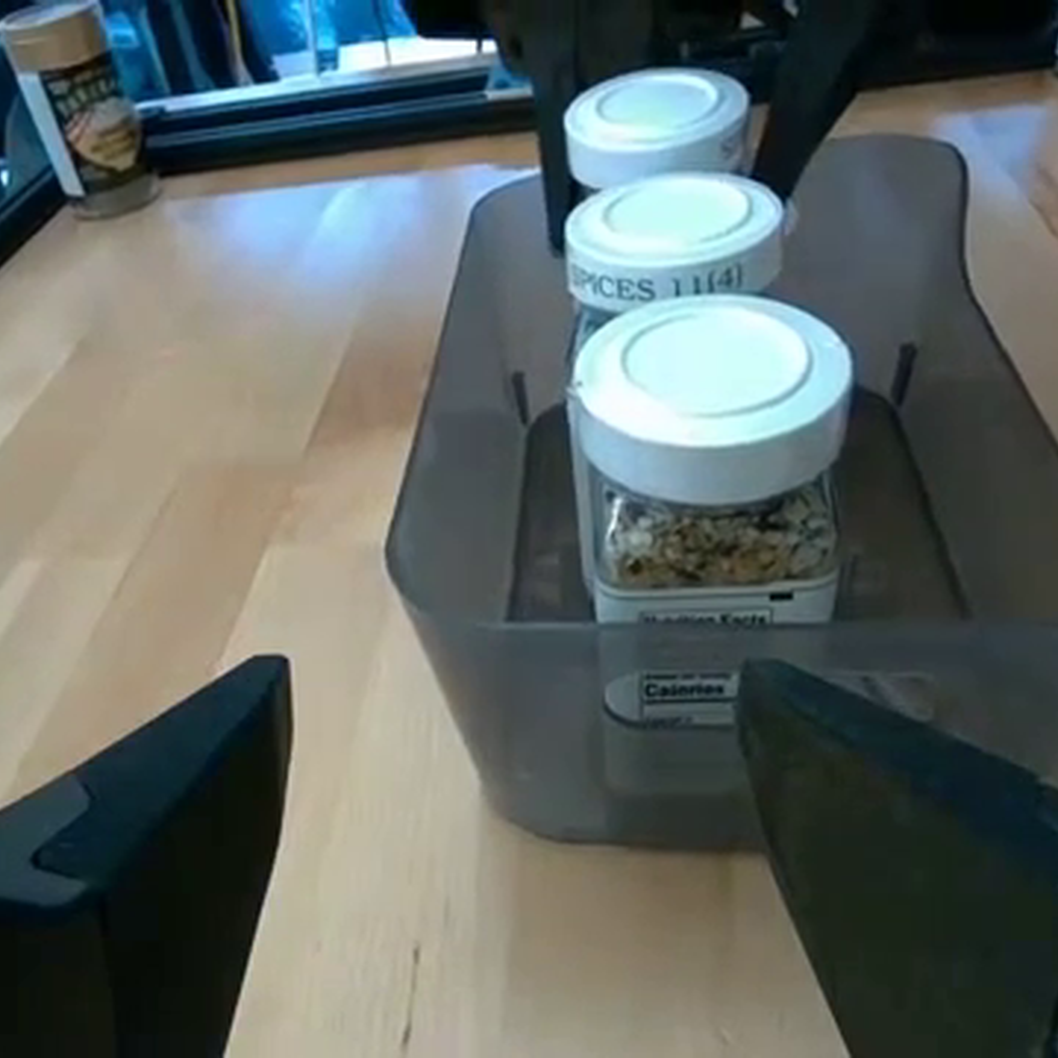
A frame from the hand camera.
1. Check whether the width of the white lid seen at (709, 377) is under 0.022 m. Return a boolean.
false
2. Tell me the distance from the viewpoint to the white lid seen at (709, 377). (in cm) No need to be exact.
15
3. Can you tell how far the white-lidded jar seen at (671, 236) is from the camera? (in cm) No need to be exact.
19
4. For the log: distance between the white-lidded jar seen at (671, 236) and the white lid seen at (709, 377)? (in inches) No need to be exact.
2
